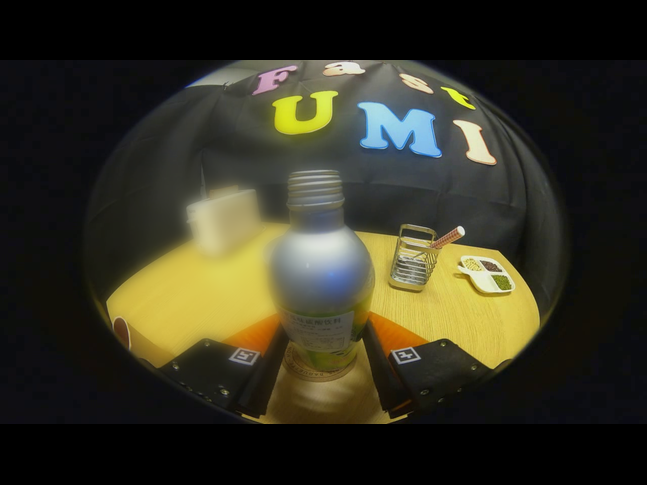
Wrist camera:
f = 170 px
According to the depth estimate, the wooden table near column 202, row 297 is 23.3 centimeters from the camera.
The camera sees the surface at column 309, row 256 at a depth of 7.3 centimeters.
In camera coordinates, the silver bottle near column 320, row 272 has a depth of 7.1 centimeters.
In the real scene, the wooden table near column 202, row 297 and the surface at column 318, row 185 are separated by 31.5 centimeters, point to point.
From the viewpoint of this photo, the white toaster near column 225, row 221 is 35.8 centimeters away.
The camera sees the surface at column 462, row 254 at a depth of 33.1 centimeters.
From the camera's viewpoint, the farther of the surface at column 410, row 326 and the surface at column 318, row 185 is the surface at column 410, row 326.
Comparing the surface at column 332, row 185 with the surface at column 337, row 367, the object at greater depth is the surface at column 337, row 367.
